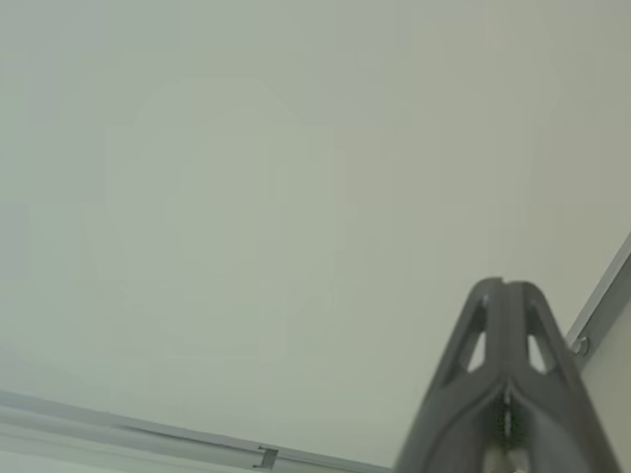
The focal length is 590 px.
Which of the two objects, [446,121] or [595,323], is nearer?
[446,121]

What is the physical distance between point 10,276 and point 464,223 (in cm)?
66.6

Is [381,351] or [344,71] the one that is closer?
[344,71]

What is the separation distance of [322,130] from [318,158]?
0.130ft

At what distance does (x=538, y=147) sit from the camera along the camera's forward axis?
2.499 ft

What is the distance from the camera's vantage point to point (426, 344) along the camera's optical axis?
0.966 m

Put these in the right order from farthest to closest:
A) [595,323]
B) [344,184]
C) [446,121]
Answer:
[595,323]
[344,184]
[446,121]

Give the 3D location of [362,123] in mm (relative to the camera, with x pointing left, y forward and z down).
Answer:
(-62, 792, -149)

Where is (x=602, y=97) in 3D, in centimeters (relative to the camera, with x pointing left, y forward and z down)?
(-37.0, 71.1, -18.6)

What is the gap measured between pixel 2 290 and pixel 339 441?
1.909 ft

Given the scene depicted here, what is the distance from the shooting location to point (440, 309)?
925 mm

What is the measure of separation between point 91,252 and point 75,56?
0.283 m

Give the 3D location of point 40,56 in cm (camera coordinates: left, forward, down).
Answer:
(31.9, 81.7, -21.5)

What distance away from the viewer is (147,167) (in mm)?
873

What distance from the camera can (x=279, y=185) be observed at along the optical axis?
2.811 ft

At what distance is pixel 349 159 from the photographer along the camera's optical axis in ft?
2.691

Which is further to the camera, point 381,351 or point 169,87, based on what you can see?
point 381,351

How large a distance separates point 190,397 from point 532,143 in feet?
2.346

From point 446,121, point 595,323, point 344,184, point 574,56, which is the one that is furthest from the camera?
point 595,323

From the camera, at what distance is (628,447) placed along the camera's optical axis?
2.542ft

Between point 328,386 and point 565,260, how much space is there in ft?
1.515

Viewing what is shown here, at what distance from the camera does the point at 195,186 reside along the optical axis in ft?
2.881

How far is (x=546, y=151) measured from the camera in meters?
0.763
